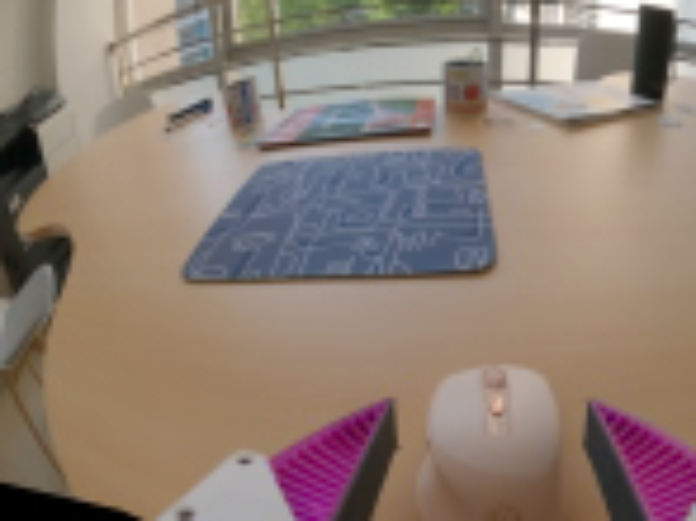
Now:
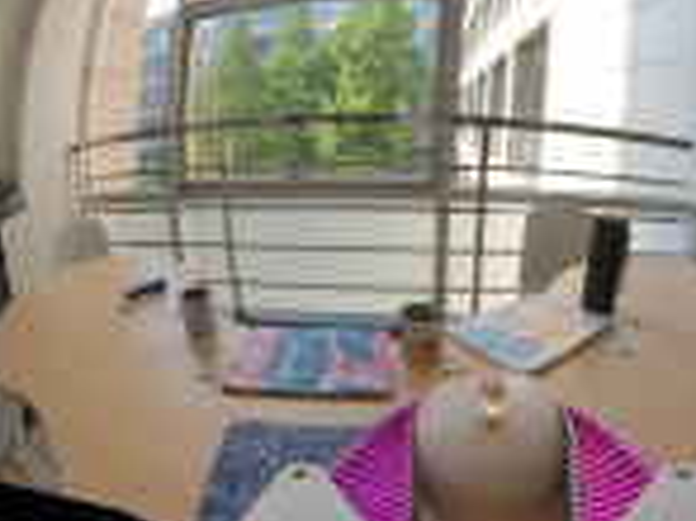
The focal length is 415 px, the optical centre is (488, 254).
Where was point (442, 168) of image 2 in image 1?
[494, 3]
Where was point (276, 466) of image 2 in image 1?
[301, 184]
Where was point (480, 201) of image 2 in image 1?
[532, 36]
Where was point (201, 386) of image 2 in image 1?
[238, 155]
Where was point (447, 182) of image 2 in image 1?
[499, 17]
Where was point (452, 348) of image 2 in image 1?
[495, 106]
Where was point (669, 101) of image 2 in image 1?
out of view
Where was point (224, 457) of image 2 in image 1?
[249, 188]
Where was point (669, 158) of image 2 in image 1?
out of view
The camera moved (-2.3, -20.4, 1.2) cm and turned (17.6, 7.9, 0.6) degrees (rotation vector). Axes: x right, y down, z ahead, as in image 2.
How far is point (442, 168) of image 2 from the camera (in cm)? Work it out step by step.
Match in image 1: (494, 3)
Lens distortion: too large to triangulate
Depth by eye ≈ 198.6 cm
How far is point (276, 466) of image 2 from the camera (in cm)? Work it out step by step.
Match in image 1: (301, 184)
Lens distortion: too large to triangulate
Depth by eye ≈ 41.0 cm
